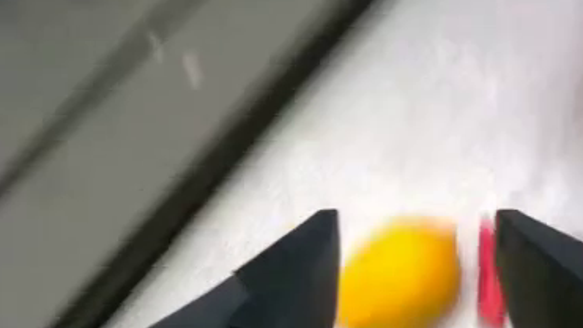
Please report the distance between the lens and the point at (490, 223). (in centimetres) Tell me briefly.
The point at (490, 223) sits 25.9 cm from the camera.

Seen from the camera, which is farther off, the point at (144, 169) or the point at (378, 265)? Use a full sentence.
Ranking the point at (144, 169) and the point at (378, 265) by depth, the farther comes out as the point at (144, 169).

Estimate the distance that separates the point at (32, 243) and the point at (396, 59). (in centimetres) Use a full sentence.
From the point at (32, 243) to the point at (396, 59) it is 110.1 cm.

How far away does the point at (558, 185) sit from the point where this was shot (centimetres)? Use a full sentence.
Along the camera's viewing axis, the point at (558, 185) is 25.4 cm out.

